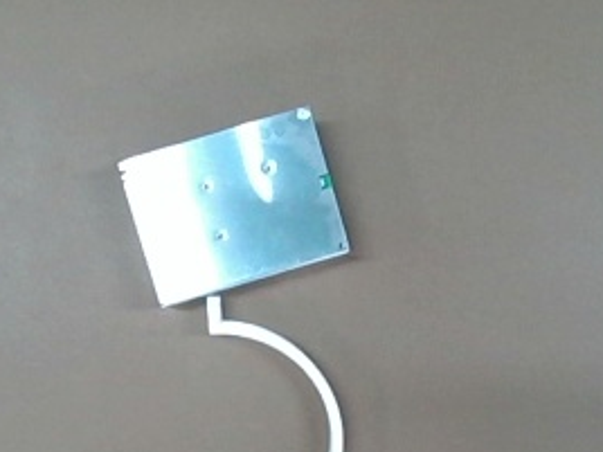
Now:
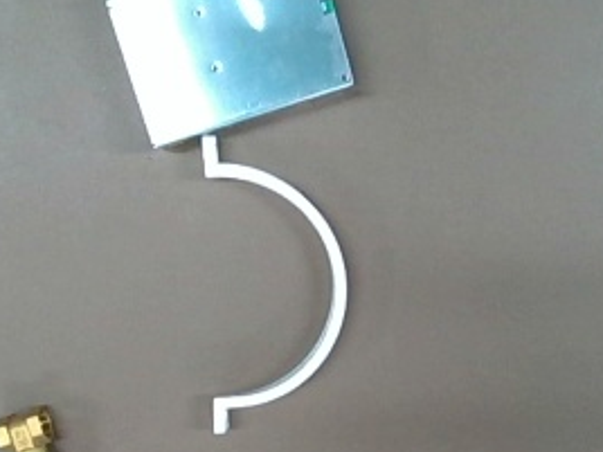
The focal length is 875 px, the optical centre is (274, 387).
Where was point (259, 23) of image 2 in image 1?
[266, 196]
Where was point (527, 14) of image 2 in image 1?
[510, 189]
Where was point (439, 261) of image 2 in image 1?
[432, 414]
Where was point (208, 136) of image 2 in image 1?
[212, 296]
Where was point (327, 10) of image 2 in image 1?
[325, 185]
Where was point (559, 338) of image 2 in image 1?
out of view
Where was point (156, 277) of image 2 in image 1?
[160, 427]
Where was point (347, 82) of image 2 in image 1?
[344, 249]
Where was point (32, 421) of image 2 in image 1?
out of view
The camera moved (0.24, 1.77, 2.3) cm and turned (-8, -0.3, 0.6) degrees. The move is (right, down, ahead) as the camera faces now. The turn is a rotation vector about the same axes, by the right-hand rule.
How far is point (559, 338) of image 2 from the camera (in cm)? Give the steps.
In image 1: out of view, so can't triangulate
Estimated depth ≈ 61.0 cm
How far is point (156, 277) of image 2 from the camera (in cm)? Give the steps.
In image 1: (160, 427)
Lens distortion: small
Without the rotation = (160, 427) rotated by (8, 0.3, -0.6) degrees = (164, 306)
Disparity in y = 306 - 277 = 29 px
Pixels from centre = 306 - 387 = -81 px
Depth = (focal length × move down - pixels from centre × move ahead) / disparity = (875 × 1.77 - (-81) × 2.3) / 29 = (1548.75 - (-186.3)) / 29 = 1735.05 / 29 = 59.8 cm
